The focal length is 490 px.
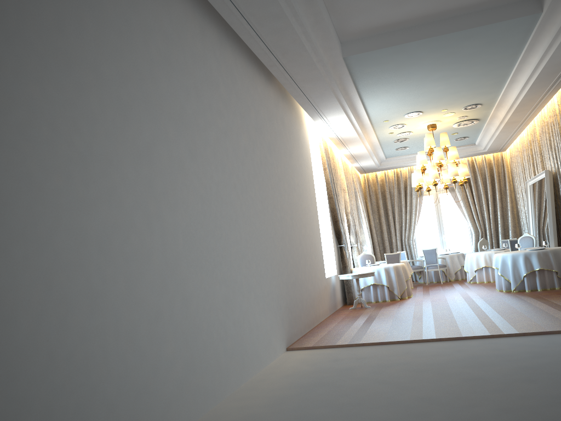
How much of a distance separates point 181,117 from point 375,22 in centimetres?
395

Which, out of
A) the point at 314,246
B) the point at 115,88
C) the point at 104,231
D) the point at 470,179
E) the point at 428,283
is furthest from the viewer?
the point at 470,179

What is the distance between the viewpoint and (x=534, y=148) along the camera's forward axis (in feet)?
43.0

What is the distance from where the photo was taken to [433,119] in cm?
1227

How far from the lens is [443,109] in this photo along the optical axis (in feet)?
37.5

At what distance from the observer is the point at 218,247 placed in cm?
508

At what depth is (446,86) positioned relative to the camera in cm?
976

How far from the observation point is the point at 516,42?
795 cm

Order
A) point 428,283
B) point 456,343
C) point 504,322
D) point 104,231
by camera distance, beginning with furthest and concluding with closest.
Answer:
point 428,283
point 504,322
point 456,343
point 104,231

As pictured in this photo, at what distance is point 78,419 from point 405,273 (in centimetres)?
1002

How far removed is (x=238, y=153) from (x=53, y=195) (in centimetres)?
337

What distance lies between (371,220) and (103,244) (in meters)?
15.1

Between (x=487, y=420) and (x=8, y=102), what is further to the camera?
(x=487, y=420)

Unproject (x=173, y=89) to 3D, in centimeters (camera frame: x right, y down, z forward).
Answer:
(-101, -115, 460)

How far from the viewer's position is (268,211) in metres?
6.94

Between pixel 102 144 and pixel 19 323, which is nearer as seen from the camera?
pixel 19 323

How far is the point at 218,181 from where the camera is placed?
17.5ft

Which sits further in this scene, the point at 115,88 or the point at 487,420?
the point at 115,88

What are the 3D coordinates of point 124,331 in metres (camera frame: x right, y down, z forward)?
(-1.07, 0.84, 3.35)

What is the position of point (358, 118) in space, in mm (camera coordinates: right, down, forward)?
(1779, -2091, 11071)

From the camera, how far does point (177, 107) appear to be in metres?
4.62

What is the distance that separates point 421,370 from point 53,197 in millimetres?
3862

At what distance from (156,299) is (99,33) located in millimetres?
2033
